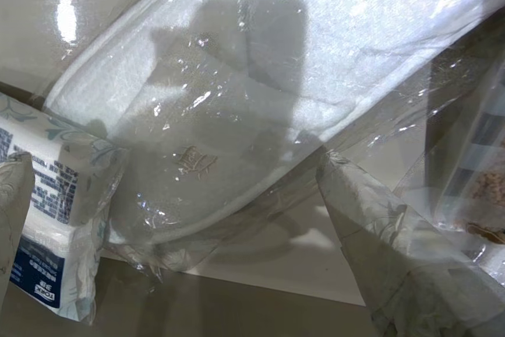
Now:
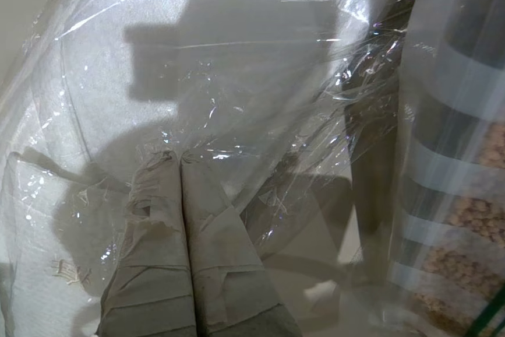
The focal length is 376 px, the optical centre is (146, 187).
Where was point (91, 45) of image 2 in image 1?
out of view
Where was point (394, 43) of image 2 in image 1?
out of view
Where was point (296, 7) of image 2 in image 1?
out of view
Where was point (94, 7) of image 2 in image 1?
out of view
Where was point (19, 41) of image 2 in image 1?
out of view
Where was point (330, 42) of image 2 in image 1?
out of view
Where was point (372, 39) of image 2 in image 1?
out of view
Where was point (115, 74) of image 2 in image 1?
out of view
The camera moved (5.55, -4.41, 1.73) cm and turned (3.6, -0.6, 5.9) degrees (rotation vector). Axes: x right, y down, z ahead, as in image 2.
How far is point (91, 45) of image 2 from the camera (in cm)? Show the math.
Match in image 1: out of view, so can't triangulate
Depth ≈ 13.6 cm
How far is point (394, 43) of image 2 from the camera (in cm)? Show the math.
Match in image 1: out of view, so can't triangulate
Depth ≈ 11.9 cm
